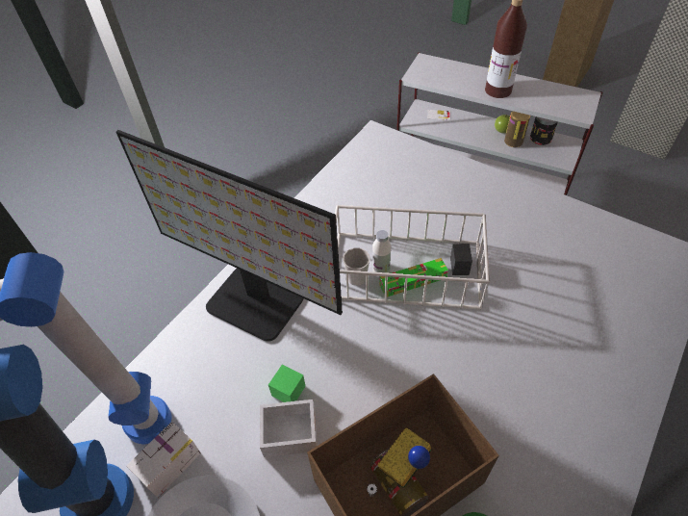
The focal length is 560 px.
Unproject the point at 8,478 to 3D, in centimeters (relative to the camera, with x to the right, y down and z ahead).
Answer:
(-113.6, 74.7, 189.9)

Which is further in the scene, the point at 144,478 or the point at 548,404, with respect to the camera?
the point at 548,404

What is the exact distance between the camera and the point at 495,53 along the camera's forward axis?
5.635 feet

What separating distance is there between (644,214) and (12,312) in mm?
2556

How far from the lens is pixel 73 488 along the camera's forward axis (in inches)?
39.04

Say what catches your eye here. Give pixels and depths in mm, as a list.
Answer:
- sponge (398,457): 1112 mm
- monitor (242,237): 1243 mm
- box (164,459): 1149 mm
- cube (287,384): 1262 mm

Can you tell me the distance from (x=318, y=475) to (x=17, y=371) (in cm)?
54.4

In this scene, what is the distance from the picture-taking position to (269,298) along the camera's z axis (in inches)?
57.87

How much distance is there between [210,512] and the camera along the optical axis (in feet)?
3.771

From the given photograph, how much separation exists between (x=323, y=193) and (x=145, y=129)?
35.65 inches

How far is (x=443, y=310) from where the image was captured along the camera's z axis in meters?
1.440

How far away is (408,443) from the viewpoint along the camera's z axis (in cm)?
112.7

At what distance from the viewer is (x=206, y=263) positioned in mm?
2453

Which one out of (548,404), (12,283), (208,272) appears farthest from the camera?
(208,272)

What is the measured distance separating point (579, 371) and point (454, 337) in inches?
11.91

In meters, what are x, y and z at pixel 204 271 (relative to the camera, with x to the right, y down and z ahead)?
(-0.606, 0.060, 2.423)

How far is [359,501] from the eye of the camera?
3.783 feet
